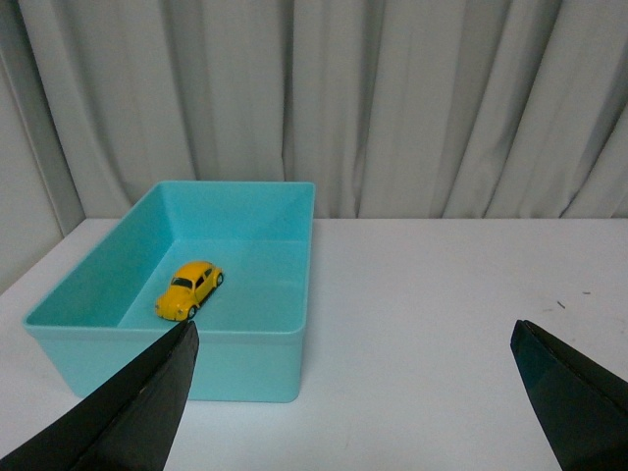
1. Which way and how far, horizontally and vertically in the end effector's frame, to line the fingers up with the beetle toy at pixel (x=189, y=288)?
Left 15.2 centimeters, then down 20.6 centimeters
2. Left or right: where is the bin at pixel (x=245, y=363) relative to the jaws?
Left
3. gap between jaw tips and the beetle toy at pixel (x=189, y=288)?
38.6 centimeters
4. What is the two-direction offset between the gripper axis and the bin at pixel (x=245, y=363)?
Left 6.6 centimeters, then down 18.7 centimeters
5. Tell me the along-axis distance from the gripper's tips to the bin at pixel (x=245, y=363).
15.9 centimeters
